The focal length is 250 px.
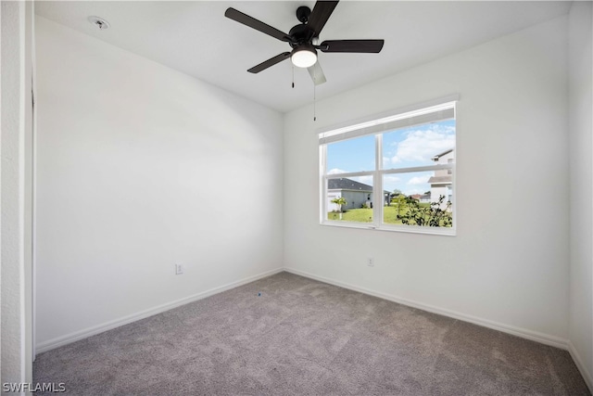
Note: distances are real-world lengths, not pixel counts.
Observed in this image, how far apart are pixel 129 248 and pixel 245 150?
1.82 m

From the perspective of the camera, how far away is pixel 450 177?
2627 mm

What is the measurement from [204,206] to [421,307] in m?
2.72

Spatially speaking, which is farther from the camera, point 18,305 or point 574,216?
point 574,216

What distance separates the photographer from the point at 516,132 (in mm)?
2154

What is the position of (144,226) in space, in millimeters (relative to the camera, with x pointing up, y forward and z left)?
(-292, 2506, 1549)

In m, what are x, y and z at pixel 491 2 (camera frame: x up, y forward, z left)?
(1.44, 1.82, -1.44)

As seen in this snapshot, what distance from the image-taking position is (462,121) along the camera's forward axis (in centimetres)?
243

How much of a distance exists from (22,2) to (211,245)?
2.65m

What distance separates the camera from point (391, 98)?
2.88 m

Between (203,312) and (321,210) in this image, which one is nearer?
(203,312)

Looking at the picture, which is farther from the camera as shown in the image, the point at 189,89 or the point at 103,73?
the point at 189,89

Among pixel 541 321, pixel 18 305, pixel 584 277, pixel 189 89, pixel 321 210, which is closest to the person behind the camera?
pixel 18 305

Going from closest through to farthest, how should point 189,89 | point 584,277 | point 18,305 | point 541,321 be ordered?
point 18,305 → point 584,277 → point 541,321 → point 189,89

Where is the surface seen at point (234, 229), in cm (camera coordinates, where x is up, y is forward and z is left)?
(-43, 335, 84)

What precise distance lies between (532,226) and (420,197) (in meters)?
0.98

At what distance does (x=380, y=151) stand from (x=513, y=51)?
1.46 meters

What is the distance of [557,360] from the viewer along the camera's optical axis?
5.99 feet

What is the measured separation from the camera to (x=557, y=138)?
6.54 ft

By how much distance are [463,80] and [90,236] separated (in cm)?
378

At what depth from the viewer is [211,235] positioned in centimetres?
308

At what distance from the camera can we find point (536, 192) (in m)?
2.07

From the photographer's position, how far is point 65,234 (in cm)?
205
